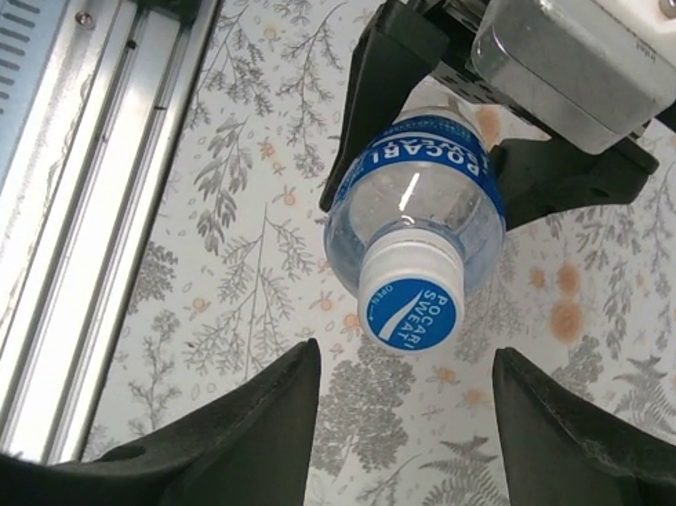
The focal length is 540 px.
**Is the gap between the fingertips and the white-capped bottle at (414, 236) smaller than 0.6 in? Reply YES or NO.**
NO

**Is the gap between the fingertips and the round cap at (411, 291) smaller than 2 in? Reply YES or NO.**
YES

